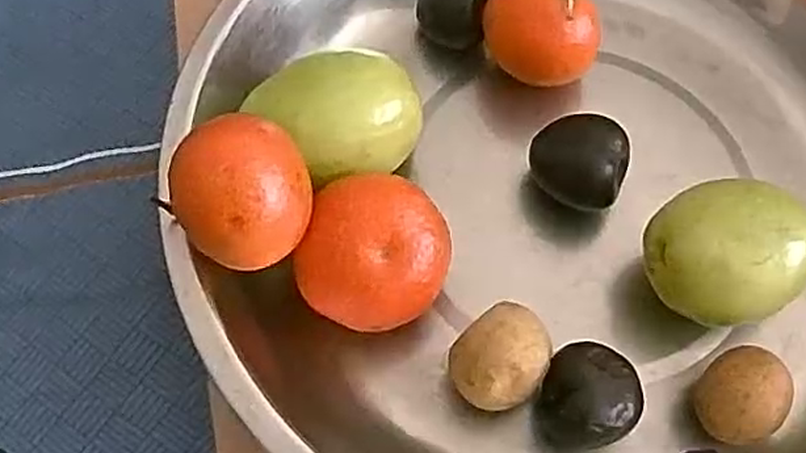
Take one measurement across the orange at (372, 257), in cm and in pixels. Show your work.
Actual size: about 3.9 cm
Opposite edges: (346, 327), (402, 178)
Size in pixels = sqrt((402 - 346)^2 + (327 - 178)^2) = 159 px
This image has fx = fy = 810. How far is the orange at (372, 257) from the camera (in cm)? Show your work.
Distance = focal length * actual size / size in pixels = 810 * 3.9 / 159 = 19.9 cm
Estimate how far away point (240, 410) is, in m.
0.171
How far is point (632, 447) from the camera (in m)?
0.193
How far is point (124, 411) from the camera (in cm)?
20.4
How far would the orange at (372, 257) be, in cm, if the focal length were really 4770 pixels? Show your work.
Distance = focal length * actual size / size in pixels = 4770 * 3.9 / 159 = 117.0 cm
